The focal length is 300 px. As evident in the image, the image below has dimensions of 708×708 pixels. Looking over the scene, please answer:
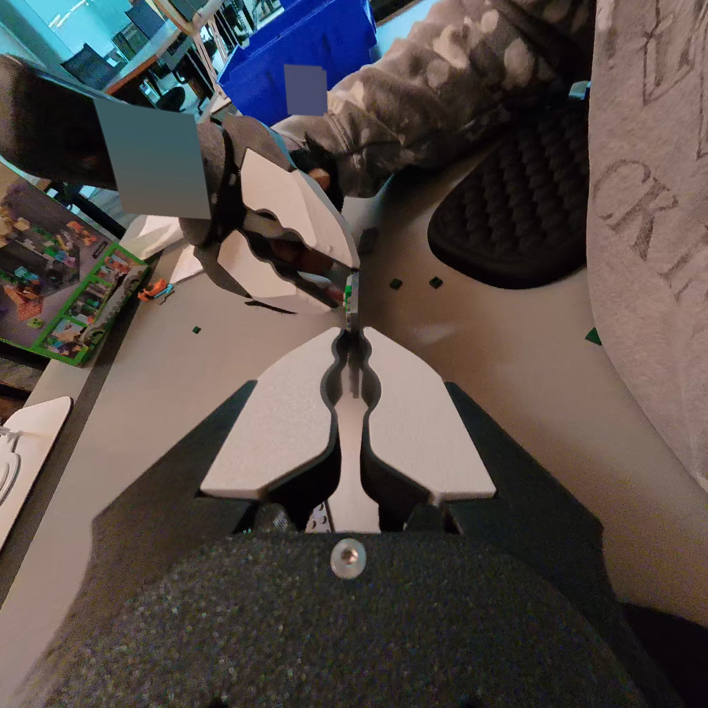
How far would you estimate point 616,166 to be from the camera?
0.160m

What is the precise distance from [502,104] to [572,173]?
0.102m

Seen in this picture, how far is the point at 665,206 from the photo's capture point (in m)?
0.138

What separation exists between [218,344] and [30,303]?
285 mm

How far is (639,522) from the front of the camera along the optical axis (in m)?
0.137

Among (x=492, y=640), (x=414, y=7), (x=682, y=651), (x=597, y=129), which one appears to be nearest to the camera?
(x=492, y=640)

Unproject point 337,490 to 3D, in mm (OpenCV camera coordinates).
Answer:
(-11, 92, 201)

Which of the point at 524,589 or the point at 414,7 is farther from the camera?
the point at 414,7

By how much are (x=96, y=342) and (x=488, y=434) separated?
563 mm

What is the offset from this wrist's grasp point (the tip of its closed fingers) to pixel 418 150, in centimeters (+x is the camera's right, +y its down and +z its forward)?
(6.2, -18.3, 13.7)

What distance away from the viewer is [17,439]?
40.6 cm

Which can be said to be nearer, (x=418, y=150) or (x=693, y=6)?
(x=693, y=6)

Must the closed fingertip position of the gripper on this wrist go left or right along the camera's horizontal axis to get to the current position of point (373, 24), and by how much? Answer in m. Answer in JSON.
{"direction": "right", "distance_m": 0.037}

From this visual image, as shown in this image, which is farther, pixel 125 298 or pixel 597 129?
pixel 125 298

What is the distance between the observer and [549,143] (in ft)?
0.788

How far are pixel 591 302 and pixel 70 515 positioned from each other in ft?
1.606

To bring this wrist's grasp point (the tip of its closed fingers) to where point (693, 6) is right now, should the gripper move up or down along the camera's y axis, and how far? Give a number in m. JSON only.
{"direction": "up", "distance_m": 0.125}

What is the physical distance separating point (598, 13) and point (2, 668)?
0.608 metres

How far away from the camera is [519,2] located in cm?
20.6

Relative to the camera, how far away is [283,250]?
20.8cm

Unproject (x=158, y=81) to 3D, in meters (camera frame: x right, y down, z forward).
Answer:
(-1.964, -2.737, 2.982)

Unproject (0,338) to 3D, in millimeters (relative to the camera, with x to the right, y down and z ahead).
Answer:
(-441, -19, 371)

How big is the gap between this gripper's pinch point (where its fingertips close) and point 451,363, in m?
0.097

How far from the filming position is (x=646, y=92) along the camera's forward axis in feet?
0.456

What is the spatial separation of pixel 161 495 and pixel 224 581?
26mm

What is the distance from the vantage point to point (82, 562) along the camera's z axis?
0.262 meters

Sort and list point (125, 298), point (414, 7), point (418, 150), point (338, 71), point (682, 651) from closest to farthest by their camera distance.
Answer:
point (682, 651)
point (418, 150)
point (125, 298)
point (338, 71)
point (414, 7)
